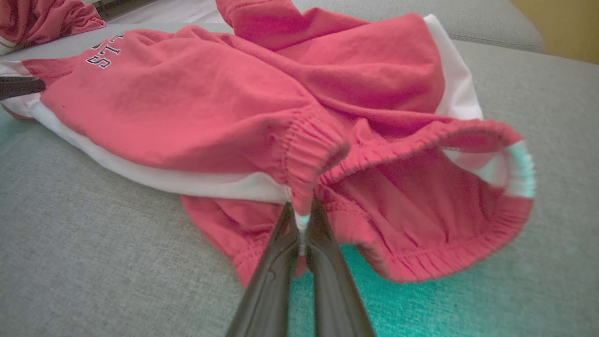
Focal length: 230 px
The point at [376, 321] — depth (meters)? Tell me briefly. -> The point at [376, 321] sits 0.090 meters from the camera.
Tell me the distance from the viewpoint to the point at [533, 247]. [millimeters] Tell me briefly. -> Relative to the camera, the point at [533, 247] sits at a depth of 103 millimeters.
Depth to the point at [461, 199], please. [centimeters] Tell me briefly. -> The range from the camera to the point at [461, 199] is 10.5 centimeters.
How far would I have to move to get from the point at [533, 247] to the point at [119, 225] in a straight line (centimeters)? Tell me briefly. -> The point at [119, 225] lies at a distance from the point at [533, 247] of about 20.5 centimeters.
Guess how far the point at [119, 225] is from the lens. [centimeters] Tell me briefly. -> The point at [119, 225] has a depth from the camera of 11.9 centimeters.
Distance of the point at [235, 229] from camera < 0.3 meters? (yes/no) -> Yes.
